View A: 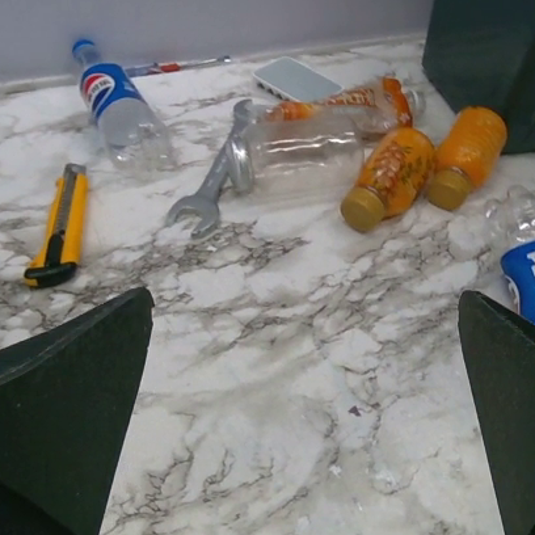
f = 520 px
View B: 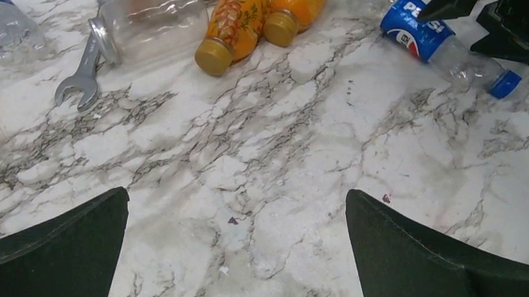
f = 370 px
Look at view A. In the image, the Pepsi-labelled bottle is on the left.
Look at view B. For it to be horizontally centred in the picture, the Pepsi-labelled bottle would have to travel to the right.
